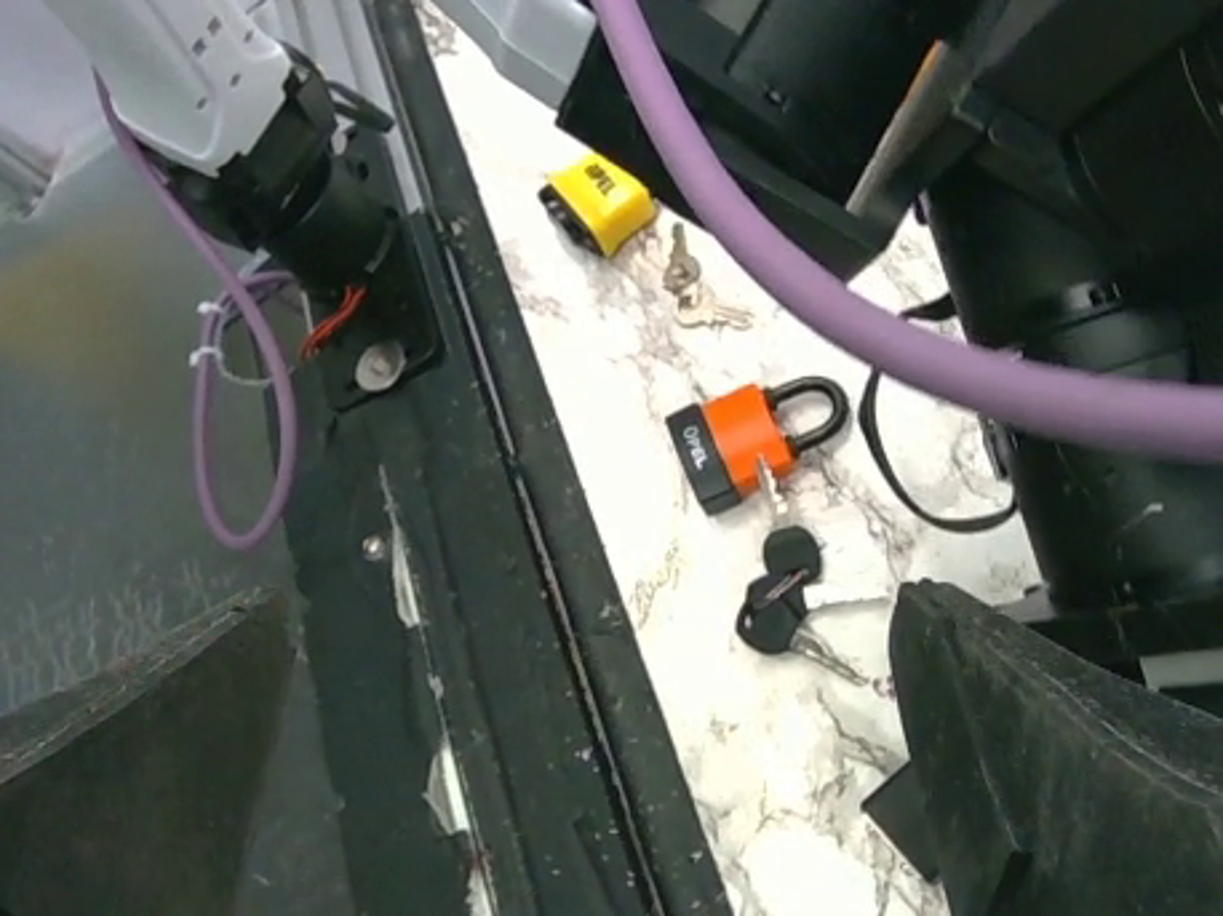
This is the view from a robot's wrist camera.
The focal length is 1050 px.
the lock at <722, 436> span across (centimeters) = 4
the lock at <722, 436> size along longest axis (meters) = 0.07
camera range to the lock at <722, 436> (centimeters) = 43
